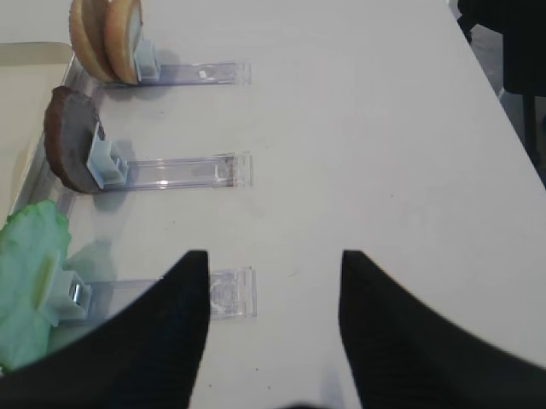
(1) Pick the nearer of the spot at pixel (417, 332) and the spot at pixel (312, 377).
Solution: spot at pixel (417, 332)
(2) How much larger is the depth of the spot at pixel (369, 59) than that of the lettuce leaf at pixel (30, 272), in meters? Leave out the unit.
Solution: 0.24
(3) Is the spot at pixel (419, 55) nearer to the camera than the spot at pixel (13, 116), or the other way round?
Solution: spot at pixel (13, 116)
